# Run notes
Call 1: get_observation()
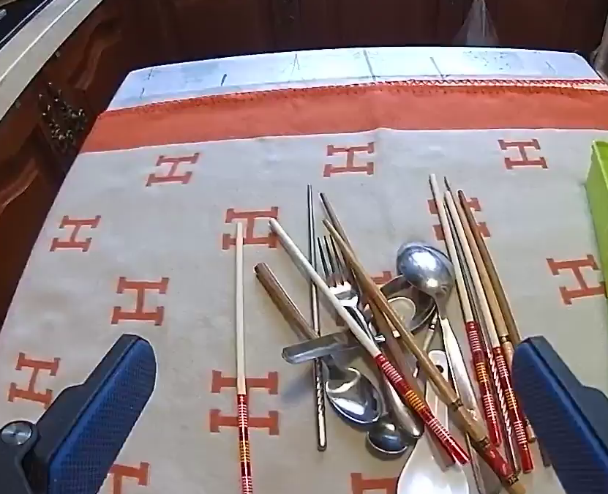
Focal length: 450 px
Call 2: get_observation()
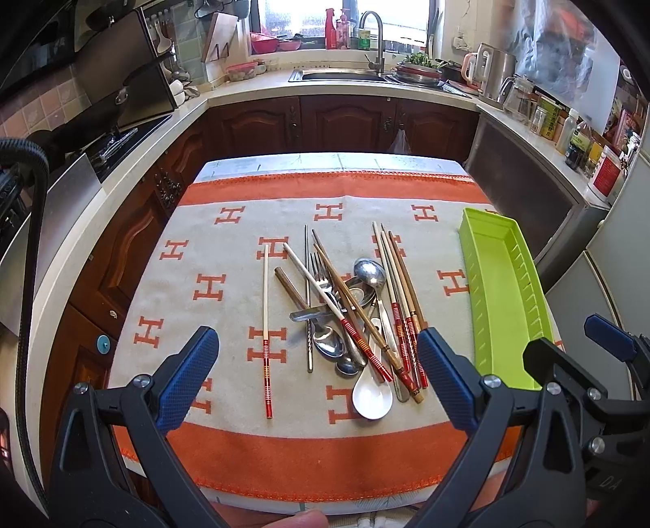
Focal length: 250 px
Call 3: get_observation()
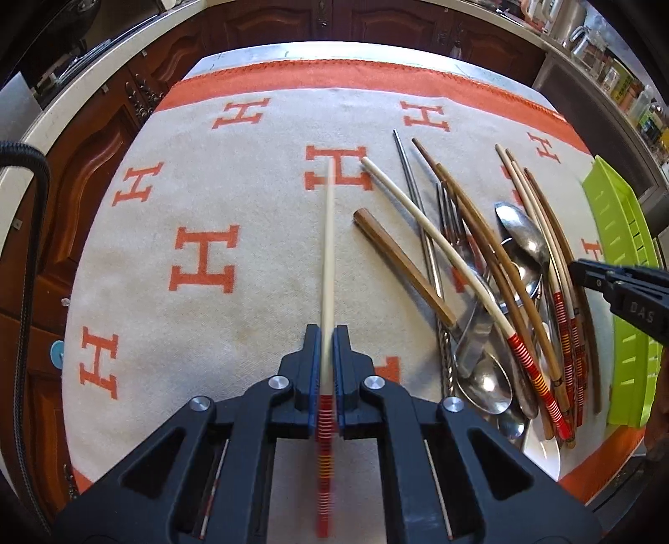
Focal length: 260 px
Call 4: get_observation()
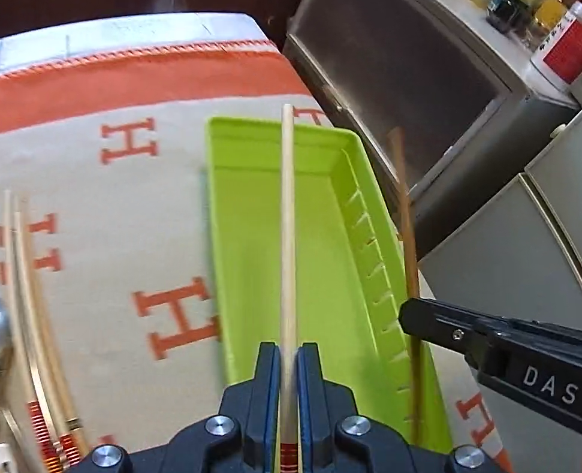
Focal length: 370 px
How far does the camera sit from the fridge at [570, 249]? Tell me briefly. Estimated at 422 millimetres.
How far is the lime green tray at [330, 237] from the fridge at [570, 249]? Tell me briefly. They're about 404 millimetres apart.
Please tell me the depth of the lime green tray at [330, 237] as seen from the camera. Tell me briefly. Maybe 274 millimetres.
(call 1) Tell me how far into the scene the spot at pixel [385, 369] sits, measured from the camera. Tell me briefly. About 272 millimetres from the camera.
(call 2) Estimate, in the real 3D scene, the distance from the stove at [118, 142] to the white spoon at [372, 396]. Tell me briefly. roughly 847 millimetres
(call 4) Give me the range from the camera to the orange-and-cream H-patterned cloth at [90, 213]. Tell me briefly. 225 millimetres.
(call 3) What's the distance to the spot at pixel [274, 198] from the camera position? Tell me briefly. I'd say 162 millimetres.
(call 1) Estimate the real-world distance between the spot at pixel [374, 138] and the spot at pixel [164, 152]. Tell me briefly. It's about 218 millimetres.
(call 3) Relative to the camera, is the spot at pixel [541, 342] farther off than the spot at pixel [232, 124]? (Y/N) N
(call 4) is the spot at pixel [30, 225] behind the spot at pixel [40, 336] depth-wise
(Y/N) Y
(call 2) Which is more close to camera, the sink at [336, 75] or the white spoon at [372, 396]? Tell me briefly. The nearer one is the white spoon.
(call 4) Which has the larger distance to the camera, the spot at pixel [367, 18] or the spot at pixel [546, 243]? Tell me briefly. The spot at pixel [367, 18] is farther.
